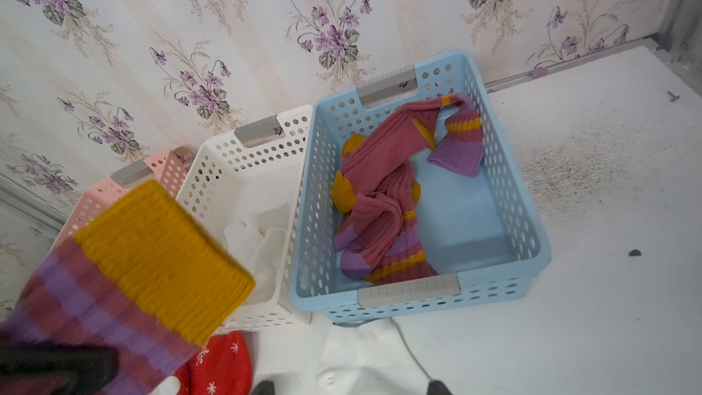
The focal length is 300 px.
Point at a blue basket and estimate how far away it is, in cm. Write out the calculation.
Location: (486, 247)
Opposite edges: (300, 201), (519, 170)
Size in the image = √((519 − 300)² + (201 − 170)²) = 221 px
True size ≈ 21.3 cm
Distance = focal length × true size ÷ size in the image = 300 × 21.3 ÷ 221 = 28.9 cm
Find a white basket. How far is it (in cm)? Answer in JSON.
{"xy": [242, 178], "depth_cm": 54.7}
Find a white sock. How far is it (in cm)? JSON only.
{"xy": [373, 379], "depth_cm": 28.5}
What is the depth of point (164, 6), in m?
0.41
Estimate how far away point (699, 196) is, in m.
0.27
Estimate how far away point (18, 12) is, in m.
0.42
